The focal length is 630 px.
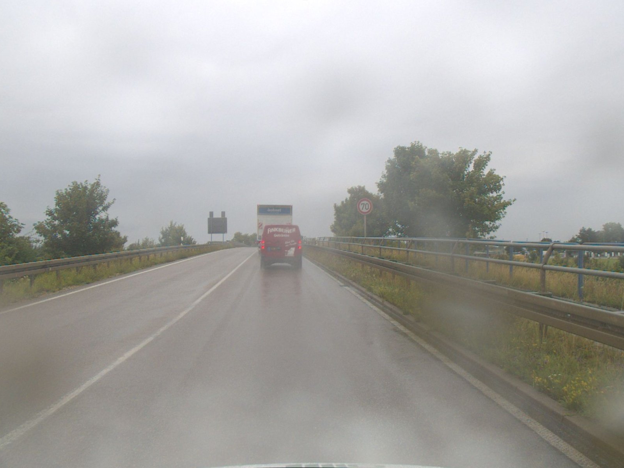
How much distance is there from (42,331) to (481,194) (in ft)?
88.4

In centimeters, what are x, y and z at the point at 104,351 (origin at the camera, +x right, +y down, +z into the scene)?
(-269, 146, 814)

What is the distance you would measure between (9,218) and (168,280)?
5896mm

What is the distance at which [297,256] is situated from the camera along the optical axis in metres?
27.0

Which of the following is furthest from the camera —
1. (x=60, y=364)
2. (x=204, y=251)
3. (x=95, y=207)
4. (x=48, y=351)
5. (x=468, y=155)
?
(x=204, y=251)

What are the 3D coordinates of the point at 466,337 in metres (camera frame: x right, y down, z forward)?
(2.06, 1.31, 8.41)

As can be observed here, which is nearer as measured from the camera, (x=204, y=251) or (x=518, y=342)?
(x=518, y=342)

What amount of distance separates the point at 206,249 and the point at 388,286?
40736 mm

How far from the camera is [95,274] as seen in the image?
2115 centimetres

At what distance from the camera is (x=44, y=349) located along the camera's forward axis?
27.2 feet

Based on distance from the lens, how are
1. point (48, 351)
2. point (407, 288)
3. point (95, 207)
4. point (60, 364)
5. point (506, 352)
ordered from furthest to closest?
point (95, 207)
point (407, 288)
point (48, 351)
point (60, 364)
point (506, 352)

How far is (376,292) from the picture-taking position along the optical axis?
15.6 meters

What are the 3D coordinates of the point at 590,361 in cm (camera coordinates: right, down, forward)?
(286, 125, 652)

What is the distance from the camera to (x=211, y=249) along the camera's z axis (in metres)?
61.3

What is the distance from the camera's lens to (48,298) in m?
14.8

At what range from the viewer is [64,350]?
8.22 metres

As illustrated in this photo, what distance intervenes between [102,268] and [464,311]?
17.1 metres

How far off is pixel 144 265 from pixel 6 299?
50.2ft

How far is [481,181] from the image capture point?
3258cm

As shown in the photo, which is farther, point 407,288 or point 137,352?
point 407,288

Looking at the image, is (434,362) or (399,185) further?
(399,185)

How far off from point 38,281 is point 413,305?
11.4 meters

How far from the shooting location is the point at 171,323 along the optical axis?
423 inches
